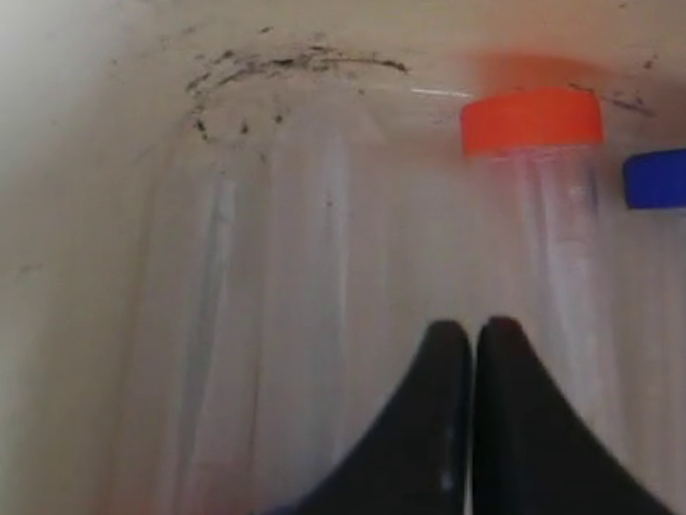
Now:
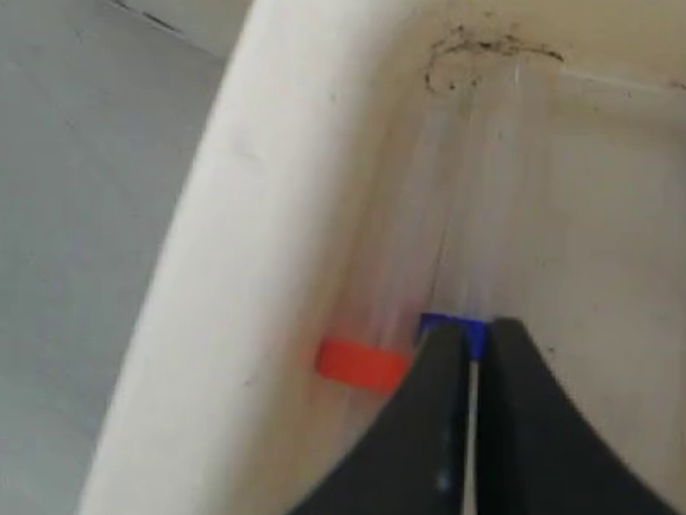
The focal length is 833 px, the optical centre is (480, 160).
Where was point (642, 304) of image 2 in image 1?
hidden
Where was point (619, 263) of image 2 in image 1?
hidden
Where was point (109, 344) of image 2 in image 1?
out of view
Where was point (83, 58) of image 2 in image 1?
out of view
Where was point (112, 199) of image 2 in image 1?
out of view
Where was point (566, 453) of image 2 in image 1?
on the gripper
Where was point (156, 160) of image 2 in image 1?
out of view
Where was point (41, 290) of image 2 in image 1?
out of view
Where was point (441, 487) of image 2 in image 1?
on the gripper
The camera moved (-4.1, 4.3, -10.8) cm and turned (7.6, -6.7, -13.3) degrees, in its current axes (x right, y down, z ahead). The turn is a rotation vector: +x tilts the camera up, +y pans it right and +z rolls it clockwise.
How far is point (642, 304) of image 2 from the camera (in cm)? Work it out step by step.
In image 1: hidden, so can't triangulate
Depth ≈ 31.0 cm
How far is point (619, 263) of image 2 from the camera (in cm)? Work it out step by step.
In image 1: hidden, so can't triangulate
Depth ≈ 31.4 cm
